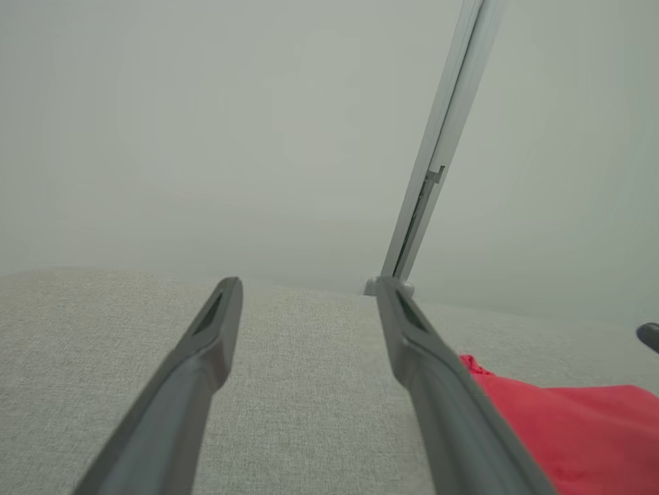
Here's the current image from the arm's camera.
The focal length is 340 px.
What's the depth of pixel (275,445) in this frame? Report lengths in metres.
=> About 0.21 metres.
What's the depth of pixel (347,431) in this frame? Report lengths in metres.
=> About 0.23 metres.
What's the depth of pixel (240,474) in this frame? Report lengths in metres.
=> About 0.19 metres.
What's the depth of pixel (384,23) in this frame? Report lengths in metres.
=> About 0.57 metres.
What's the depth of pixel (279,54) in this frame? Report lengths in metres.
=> About 0.57 metres.
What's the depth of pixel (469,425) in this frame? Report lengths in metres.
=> About 0.06 metres.
